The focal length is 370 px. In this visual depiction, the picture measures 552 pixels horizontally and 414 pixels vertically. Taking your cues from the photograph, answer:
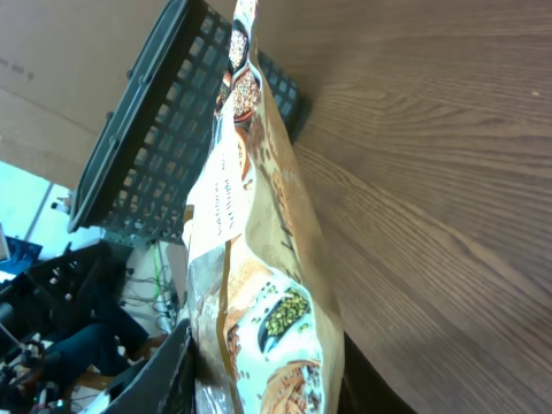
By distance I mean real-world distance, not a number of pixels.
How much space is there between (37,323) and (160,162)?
0.287 metres

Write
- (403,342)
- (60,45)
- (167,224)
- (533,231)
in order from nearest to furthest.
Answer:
(533,231)
(403,342)
(167,224)
(60,45)

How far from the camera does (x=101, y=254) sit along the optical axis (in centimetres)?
39.9

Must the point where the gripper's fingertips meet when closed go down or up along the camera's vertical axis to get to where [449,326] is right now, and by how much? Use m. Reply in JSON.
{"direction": "down", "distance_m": 0.074}

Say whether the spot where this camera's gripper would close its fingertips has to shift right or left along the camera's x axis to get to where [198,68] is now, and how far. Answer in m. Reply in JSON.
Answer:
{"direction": "left", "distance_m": 0.111}

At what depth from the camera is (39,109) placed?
2.609 ft

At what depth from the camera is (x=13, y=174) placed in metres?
3.329

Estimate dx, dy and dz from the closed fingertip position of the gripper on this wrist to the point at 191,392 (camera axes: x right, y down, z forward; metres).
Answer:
(-0.014, 0.007, -0.014)

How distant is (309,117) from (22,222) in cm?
375.6

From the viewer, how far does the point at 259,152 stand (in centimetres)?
8.1

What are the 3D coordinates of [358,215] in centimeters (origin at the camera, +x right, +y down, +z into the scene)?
(10.6, 1.1, 49.0)

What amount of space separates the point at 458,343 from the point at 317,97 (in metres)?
0.482

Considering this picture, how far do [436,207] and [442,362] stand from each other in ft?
0.508

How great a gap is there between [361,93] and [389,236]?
25.5cm

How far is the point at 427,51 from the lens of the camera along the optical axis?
50.5cm

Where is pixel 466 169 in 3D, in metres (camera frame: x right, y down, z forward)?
(0.196, -0.039, 0.392)

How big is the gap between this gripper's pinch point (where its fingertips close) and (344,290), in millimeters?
381

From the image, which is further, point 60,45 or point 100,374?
point 100,374

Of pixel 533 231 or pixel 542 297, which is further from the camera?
pixel 533 231

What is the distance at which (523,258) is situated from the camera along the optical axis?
319mm

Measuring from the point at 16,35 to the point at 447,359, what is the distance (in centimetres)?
92.6

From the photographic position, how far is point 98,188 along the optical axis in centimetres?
53.2

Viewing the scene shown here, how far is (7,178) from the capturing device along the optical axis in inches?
130.79

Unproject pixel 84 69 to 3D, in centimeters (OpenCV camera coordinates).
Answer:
(-42.5, -30.5, 80.5)

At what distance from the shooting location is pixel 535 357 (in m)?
0.287

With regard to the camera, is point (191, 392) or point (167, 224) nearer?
point (191, 392)

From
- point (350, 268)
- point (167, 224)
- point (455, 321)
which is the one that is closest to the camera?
point (455, 321)
